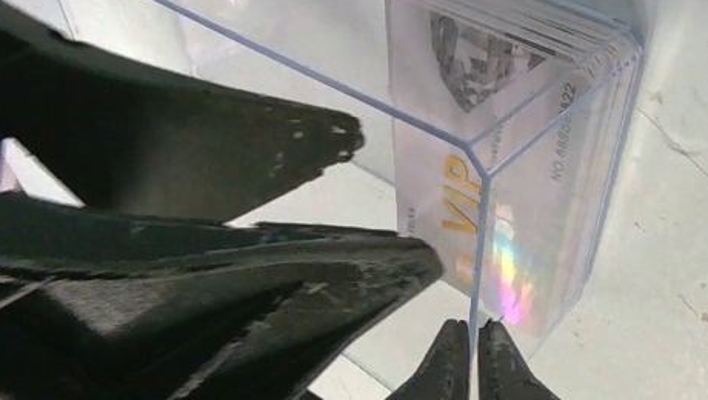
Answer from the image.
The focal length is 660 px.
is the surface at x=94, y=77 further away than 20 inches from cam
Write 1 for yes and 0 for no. 0
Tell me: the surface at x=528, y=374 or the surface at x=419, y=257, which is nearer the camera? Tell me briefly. The surface at x=528, y=374 is closer.
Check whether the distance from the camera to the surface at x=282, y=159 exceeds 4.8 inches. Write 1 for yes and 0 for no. 1
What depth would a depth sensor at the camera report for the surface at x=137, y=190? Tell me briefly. About 7.9 inches.
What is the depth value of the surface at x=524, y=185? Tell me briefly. Estimated at 6.1 inches.
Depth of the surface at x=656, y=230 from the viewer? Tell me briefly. Roughly 6.5 inches from the viewpoint.
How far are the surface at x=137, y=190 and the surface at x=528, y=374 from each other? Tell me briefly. roughly 5.3 inches
